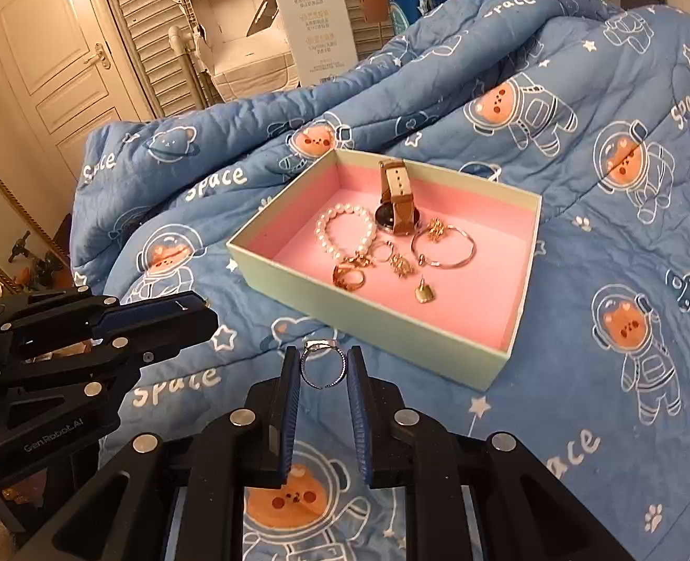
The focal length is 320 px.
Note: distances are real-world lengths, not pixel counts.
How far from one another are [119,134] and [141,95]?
46.73 inches

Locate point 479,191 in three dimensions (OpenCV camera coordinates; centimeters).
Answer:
(11.3, -7.3, 24.4)

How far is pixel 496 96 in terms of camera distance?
0.821 ft

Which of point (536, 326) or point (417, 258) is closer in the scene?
point (536, 326)

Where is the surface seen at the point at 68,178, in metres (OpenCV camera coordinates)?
(-1.920, -0.706, 1.539)

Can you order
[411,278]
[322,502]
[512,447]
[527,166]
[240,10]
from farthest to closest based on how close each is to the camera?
[240,10] > [527,166] > [411,278] > [322,502] > [512,447]

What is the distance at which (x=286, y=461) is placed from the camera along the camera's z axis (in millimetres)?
73

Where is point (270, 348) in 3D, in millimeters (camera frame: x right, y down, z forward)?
(-52, 48, 218)

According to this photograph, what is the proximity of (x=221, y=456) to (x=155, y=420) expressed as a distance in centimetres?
16.7

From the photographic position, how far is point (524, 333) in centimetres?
19.6

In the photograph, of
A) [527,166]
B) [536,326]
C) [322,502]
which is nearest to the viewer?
[322,502]

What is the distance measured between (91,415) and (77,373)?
0.066ft

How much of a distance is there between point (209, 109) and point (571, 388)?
0.426m

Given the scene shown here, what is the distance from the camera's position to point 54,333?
0.348 ft

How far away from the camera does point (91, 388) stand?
0.079m

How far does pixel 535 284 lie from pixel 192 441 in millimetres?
241

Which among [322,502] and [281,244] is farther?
[281,244]

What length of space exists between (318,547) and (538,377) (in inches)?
6.48

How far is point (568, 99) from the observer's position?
206 millimetres

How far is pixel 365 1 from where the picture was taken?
19.74 inches

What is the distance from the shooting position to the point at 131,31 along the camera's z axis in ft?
2.650

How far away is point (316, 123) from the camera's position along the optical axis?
326 mm

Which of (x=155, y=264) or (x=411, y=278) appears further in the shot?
(x=155, y=264)
